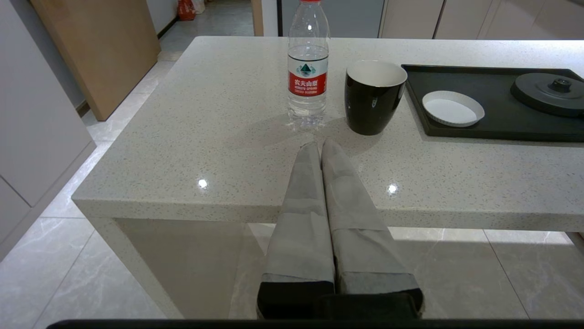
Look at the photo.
breadth of the mug - 8 cm
the mug max extent - 12 cm
